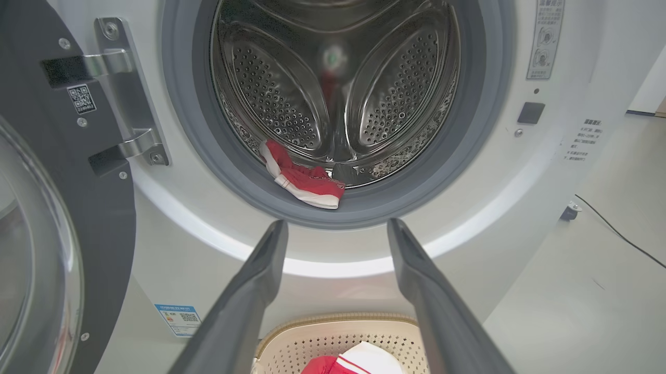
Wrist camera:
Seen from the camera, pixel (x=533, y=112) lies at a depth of 9.6 inches.
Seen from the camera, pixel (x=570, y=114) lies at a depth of 9.1 inches.
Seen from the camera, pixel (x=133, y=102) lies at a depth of 9.2 inches.
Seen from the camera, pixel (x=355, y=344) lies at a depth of 16.4 inches.
